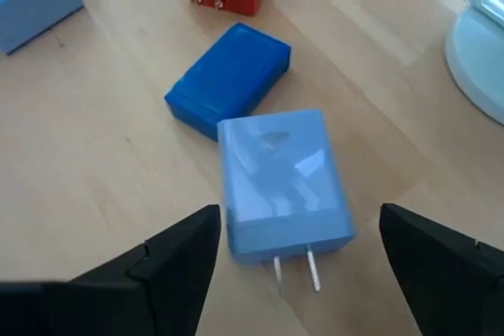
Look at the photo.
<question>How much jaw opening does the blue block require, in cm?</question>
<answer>3.7</answer>
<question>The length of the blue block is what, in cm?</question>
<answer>6.3</answer>
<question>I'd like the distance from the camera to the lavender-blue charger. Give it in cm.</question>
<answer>11.4</answer>
